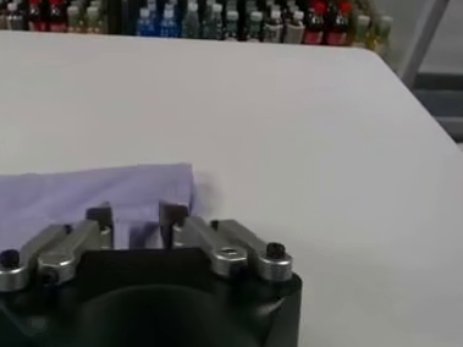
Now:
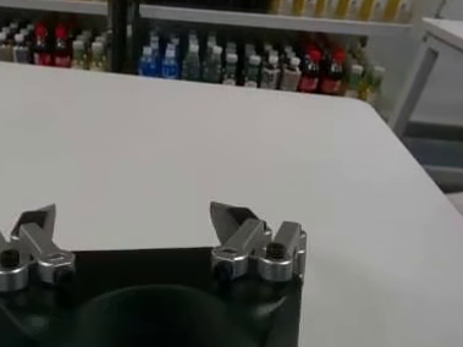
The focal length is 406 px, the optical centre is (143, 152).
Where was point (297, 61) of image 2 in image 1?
[300, 15]
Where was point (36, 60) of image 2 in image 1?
[30, 28]
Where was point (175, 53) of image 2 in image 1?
[173, 13]
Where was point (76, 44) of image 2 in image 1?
[71, 10]
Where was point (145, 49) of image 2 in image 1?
[143, 11]
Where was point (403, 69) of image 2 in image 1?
[412, 17]
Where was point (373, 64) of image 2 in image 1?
[380, 14]
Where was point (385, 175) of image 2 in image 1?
[393, 126]
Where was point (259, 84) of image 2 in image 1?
[262, 40]
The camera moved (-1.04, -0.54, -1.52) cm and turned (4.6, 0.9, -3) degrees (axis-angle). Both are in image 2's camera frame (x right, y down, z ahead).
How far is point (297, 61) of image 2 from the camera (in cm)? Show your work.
In image 1: (300, 15)
Lens distortion: small
With the camera's turn undone = (300, 15) rotated by (-4.6, -0.9, 3) degrees = (295, 59)
Shift in x = 295 - 297 = -2 px, too small to triangulate
Estimated depth ≈ 140.3 cm
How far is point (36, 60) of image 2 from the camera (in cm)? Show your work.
In image 1: (30, 28)
Lens distortion: small
With the camera's turn undone = (30, 28) rotated by (-4.6, -0.9, 3) degrees = (31, 57)
Shift in x = 31 - 36 = -5 px, too small to triangulate
Estimated depth ≈ 148.9 cm
